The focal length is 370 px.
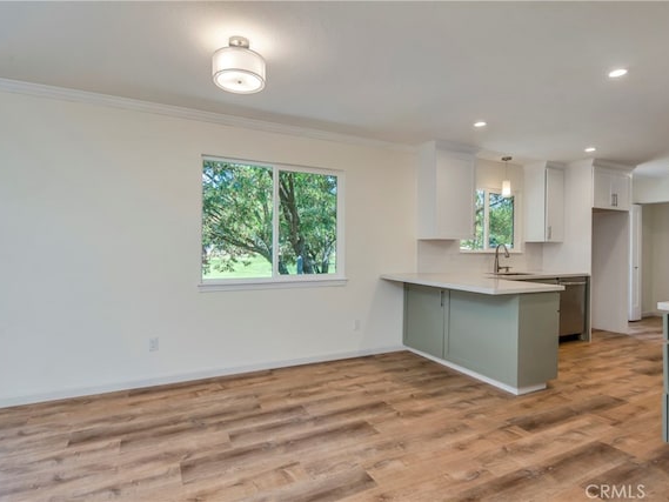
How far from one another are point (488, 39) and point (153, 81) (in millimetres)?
2294

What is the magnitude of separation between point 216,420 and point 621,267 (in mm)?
5849

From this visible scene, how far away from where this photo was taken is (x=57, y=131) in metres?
2.91

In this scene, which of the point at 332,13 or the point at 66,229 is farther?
the point at 66,229

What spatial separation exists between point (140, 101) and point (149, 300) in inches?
66.4

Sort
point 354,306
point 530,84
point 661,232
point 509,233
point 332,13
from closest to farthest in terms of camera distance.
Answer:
point 332,13, point 530,84, point 354,306, point 509,233, point 661,232

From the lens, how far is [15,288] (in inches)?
110

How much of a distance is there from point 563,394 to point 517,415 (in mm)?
725

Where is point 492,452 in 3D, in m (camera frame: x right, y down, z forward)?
(0.95, 1.22, 2.29)

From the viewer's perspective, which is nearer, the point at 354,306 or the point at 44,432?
the point at 44,432

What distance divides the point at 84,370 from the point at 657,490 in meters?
3.87

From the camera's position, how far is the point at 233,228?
3.69 meters

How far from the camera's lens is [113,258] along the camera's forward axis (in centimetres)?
310

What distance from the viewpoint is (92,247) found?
119 inches

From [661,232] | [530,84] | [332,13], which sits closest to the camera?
[332,13]

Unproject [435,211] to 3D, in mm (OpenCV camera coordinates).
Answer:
(1169, -463, 4366)

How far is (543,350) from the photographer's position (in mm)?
3281

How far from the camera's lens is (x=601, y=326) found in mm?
5773

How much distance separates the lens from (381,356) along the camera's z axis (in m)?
4.26

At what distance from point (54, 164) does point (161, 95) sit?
0.99m

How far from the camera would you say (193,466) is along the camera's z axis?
82.9 inches

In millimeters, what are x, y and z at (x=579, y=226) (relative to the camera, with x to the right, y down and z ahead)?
(3370, -340, 5230)
